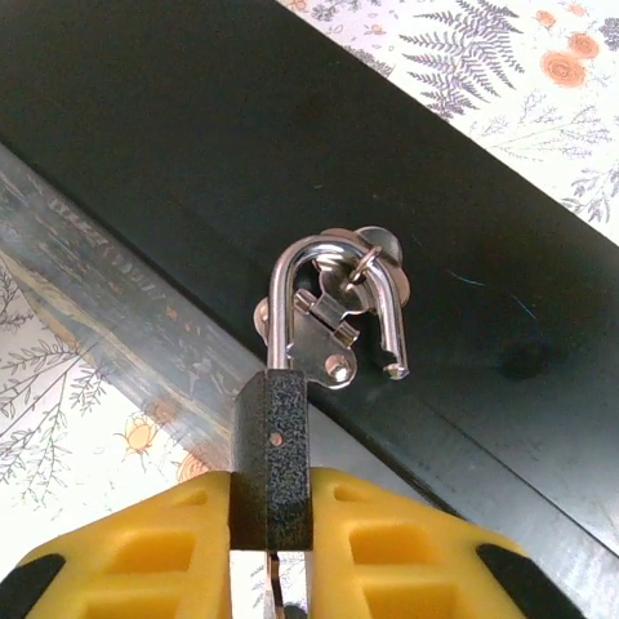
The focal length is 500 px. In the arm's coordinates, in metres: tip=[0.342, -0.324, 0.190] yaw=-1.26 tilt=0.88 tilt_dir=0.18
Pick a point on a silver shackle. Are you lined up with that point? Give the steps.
Silver shackle: at (290, 276)
Going straight down, the gripper lands at: (269, 494)
Gap right in the picture ≈ 0.003 m
Gap up in the picture ≈ 0.039 m
Picture right, in the arm's axes = (cos(yaw), sin(yaw)) = (cos(-1.26), sin(-1.26)) = (0.306, -0.952)
Picture up, in the arm's axes = (-sin(yaw), cos(yaw)) = (0.952, 0.306)
Move = gap right × picture right + gap up × picture up = 0.003 × (0.306, -0.952) + 0.039 × (0.952, 0.306) = (0.038, 0.009) m
Goal = tip + move = (0.342, -0.324) + (0.038, 0.009) = (0.380, -0.315) m
Length of the move = √(0.038² + 0.009²) = 0.039 m
Lined up (within 0.02 m)? 0.039 ≥ 0.02, so no
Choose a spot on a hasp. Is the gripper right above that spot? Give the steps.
Hasp: at (339, 346)
Going straight down, the gripper lands at: (269, 494)
Gap right in the picture ≈ 0.014 m
Gap up in the picture ≈ 0.027 m
Picture right, in the arm's axes = (cos(yaw), sin(yaw)) = (cos(-1.26), sin(-1.26)) = (0.306, -0.952)
Picture up, in the arm's axes = (-sin(yaw), cos(yaw)) = (0.952, 0.306)
Move = gap right × picture right + gap up × picture up = 0.014 × (0.306, -0.952) + 0.027 × (0.952, 0.306) = (0.030, -0.005) m
Goal = tip + move = (0.342, -0.324) + (0.030, -0.005) = (0.372, -0.329) m
Length of the move = √(0.030² + (-0.005)²) = 0.030 m
Lined up (within 0.02 m)? 0.030 ≥ 0.02, so no
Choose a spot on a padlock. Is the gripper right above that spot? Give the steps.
Padlock: at (271, 413)
Going straight down, the gripper lands at: (269, 494)
Gap right in the picture ≈ -0.002 m
Gap up in the picture ≈ 0.011 m
Picture right, in the arm's axes = (cos(yaw), sin(yaw)) = (cos(-1.26), sin(-1.26)) = (0.306, -0.952)
Picture up, in the arm's axes = (-sin(yaw), cos(yaw)) = (0.952, 0.306)
Move = gap right × picture right + gap up × picture up = -0.002 × (0.306, -0.952) + 0.011 × (0.952, 0.306) = (0.010, 0.005) m
Goal = tip + move = (0.342, -0.324) + (0.010, 0.005) = (0.352, -0.319) m
Length of the move = √(0.010² + 0.005²) = 0.011 m
Lined up (within 0.02 m)? 0.011 < 0.02, so yes
